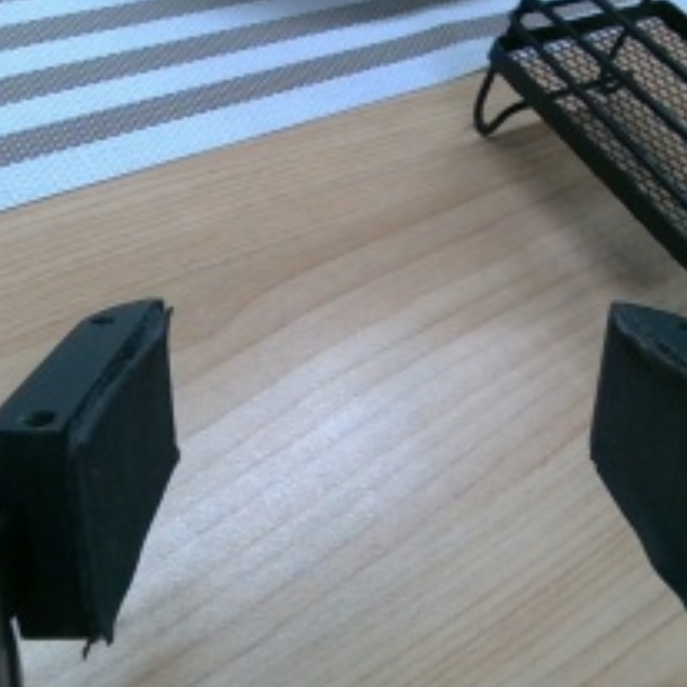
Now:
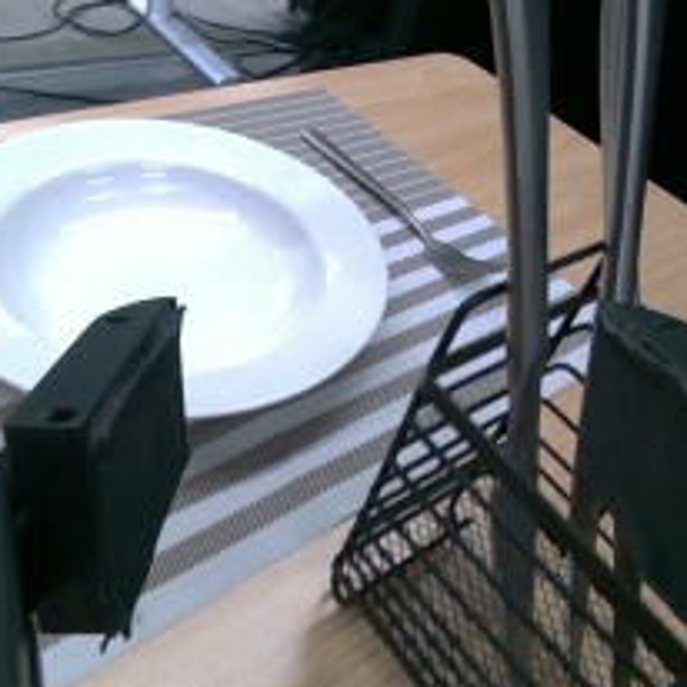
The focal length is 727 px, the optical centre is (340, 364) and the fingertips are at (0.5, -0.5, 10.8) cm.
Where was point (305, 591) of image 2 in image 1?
[441, 121]
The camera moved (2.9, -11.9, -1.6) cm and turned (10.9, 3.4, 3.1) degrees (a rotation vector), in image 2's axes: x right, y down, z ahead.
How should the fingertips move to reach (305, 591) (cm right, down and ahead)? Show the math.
Same point in image 1: (441, 121)
Lens distortion: small
With the camera's turn undone = (441, 121) rotated by (-10.9, -3.4, -3.1) degrees = (385, 265)
Parallax in y = 265 − 591 = -326 px
Pixels from centre = 265 − 364 = -99 px
Depth = (focal length × move down − pixels from centre × move ahead) / parallax = (727 × (-11.9) − (-99) × (-1.6)) / (-326) = (-8651.3 − 158.4) / (-326) = -8809.7 / (-326) = 27.0 cm
Right of the camera = (x − centre x) × depth / focal length = (305 − 340) × 27.0 / 727 = -1.3 cm
Down from the camera = (y − centre y) × depth / focal length = (591 − 364) × 27.0 / 727 = 8.4 cm
Offset = (right, down, depth) − fingertips = (-1.3, 8.4, 27.0) − (0.5, -0.5, 10.8) = (-1.8, 8.9, 16.2) cm
Is that point where the fingertips would close? no
